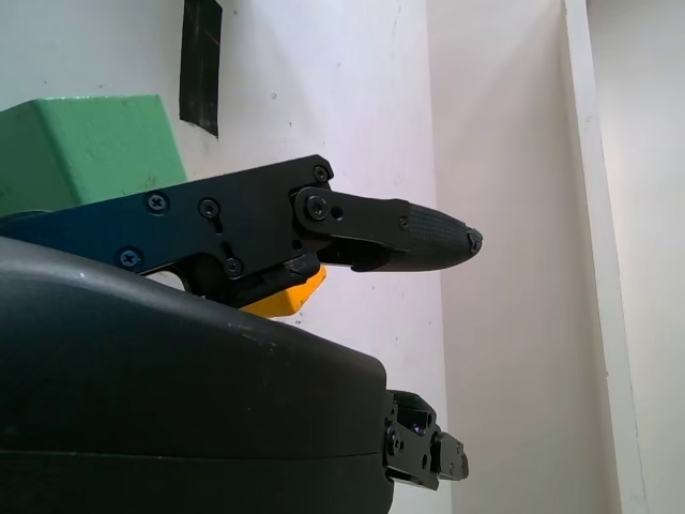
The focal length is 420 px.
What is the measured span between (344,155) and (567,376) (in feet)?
2.093

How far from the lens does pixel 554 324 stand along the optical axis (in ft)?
2.646

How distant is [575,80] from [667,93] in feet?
0.703

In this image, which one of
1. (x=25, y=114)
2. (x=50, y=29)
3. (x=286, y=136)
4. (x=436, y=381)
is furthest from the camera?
(x=436, y=381)

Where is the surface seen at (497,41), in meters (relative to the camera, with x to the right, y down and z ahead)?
(0.327, -0.487, 0.939)

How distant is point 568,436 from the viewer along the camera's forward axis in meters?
0.758

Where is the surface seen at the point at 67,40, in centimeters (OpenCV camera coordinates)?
(-11.3, -8.7, 16.6)

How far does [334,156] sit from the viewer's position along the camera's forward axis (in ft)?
1.273

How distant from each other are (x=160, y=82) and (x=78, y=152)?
10.2 cm

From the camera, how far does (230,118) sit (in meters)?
0.255

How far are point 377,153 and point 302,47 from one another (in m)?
0.175

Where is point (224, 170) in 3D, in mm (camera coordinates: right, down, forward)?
(-74, -51, 245)

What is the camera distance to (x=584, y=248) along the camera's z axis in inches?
31.29

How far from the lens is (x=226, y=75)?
0.254 m

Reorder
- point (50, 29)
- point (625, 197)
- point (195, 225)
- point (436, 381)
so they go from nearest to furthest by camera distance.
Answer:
point (195, 225) < point (50, 29) < point (436, 381) < point (625, 197)

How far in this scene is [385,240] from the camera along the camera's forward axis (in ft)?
0.320

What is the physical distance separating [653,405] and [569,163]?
1.586 ft

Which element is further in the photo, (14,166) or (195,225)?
(14,166)

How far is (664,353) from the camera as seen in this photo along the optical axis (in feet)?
2.495

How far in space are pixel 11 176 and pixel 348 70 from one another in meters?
0.368

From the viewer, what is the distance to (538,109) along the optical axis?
0.897 m

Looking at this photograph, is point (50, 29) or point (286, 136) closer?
point (50, 29)
